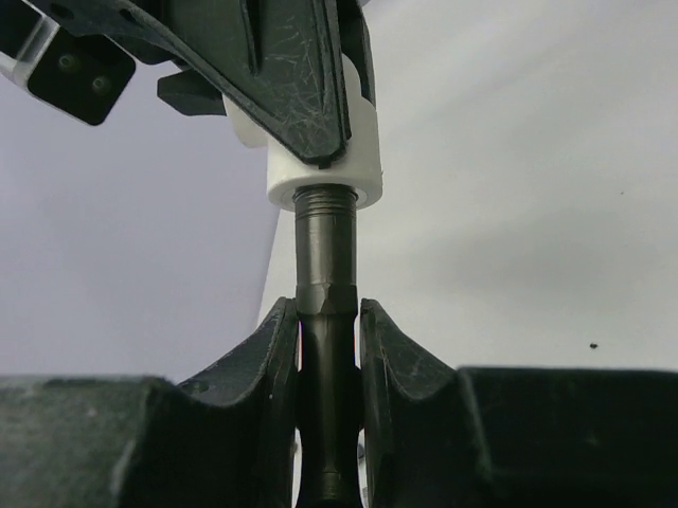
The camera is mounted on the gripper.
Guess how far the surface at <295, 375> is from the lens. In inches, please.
4.6in

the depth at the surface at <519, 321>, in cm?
35.2cm

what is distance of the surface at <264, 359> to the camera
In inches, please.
3.5in

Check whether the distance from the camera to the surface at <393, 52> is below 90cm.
Yes

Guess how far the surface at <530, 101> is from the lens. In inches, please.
15.9in

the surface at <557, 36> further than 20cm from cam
Yes

